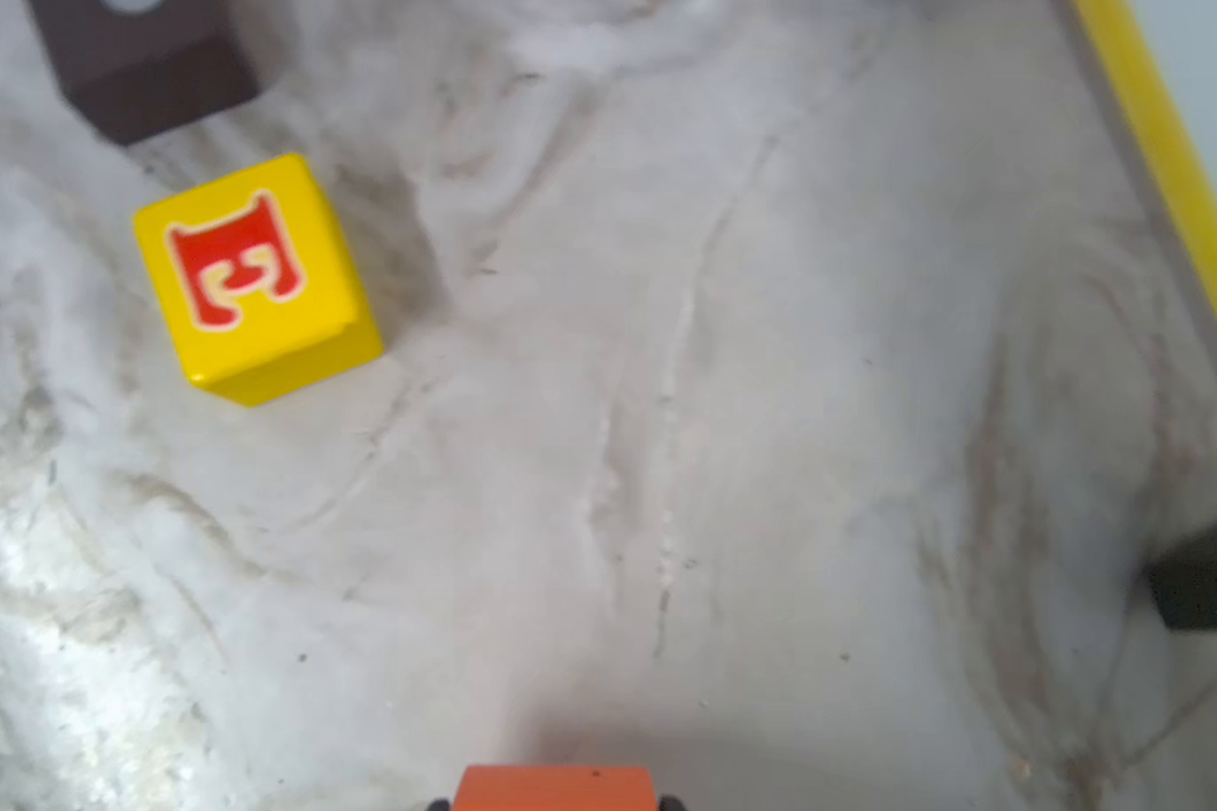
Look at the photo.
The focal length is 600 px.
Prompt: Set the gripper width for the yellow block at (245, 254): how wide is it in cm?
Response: Roughly 3.0 cm.

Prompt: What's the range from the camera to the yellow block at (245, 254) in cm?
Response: Looks like 9.5 cm.

